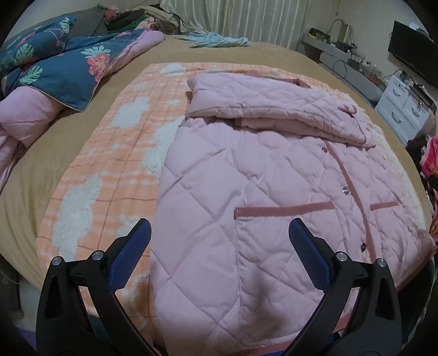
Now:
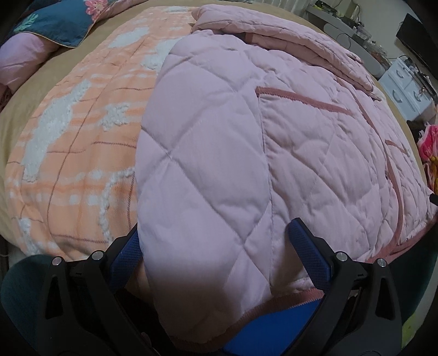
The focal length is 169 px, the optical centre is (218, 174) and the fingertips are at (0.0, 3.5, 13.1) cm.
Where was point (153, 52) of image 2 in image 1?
[153, 143]
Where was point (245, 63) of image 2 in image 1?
[228, 177]
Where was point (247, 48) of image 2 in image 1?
[234, 143]
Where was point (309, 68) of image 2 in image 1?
[295, 149]
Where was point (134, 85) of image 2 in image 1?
[139, 195]
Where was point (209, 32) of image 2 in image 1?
[200, 123]
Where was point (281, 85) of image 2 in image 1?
[258, 198]
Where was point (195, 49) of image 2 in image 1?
[184, 167]
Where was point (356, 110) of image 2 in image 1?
[337, 191]
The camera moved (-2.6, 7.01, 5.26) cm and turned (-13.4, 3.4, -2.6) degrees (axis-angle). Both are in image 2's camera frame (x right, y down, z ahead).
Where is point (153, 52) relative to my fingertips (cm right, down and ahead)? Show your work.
Same point in image 1: (153, 143)
Lens distortion: too large to triangulate
Depth ≈ 19.7 cm
Right of the camera ≈ -10.0 cm
Down from the camera ≈ -19.0 cm
From the fingertips = (right, down, depth) - fingertips = (-10.0, -19.0, 19.7) - (0.0, 3.5, 13.1) = (-10.0, -22.5, 6.6) cm
Is that point where the fingertips would close? no
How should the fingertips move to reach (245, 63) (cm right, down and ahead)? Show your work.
Same point in image 1: (228, 177)
Lens distortion: too large to triangulate
Depth ≈ 14.4 cm
Right of the camera ≈ 2.7 cm
Down from the camera ≈ -11.3 cm
From the fingertips = (right, down, depth) - fingertips = (2.7, -11.3, 14.4) - (0.0, 3.5, 13.1) = (2.7, -14.8, 1.3) cm
Is that point where the fingertips would close? no
